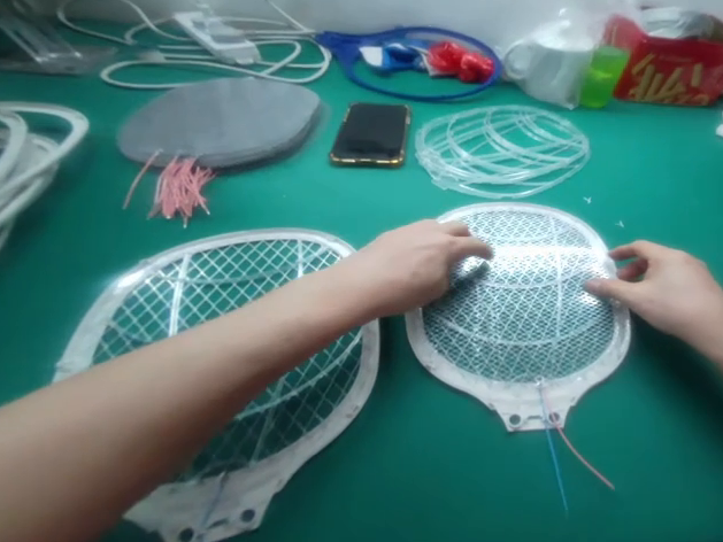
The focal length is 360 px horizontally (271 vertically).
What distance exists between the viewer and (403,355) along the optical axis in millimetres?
275

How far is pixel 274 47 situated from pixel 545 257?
0.682 m

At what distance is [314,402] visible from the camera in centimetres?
27.2

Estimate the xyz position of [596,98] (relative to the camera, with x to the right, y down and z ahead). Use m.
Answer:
(0.319, -0.329, 0.407)

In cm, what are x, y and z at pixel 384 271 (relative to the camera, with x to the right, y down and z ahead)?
(1.4, 0.1, 22.4)

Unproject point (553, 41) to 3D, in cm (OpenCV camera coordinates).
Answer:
(22.3, -38.8, 36.1)

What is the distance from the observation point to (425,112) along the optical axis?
0.437 m

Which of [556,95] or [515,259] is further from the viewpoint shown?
[556,95]

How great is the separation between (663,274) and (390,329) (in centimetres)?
20.1

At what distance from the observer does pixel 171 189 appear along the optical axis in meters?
0.393

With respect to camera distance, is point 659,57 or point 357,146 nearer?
point 659,57

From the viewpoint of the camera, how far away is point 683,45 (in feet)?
1.054

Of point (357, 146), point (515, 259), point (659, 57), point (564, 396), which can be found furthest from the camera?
point (357, 146)

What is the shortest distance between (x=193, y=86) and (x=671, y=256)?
0.580m

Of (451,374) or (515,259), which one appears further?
(515,259)

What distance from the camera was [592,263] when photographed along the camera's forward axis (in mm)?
283

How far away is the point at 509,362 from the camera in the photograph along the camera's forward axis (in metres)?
0.254

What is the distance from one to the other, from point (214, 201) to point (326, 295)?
232mm

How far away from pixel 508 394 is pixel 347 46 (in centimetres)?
65.9

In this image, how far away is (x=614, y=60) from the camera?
36.2cm

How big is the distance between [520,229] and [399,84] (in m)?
0.376

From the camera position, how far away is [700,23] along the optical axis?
32.1 cm

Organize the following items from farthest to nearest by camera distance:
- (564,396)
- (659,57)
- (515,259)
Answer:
(659,57)
(515,259)
(564,396)
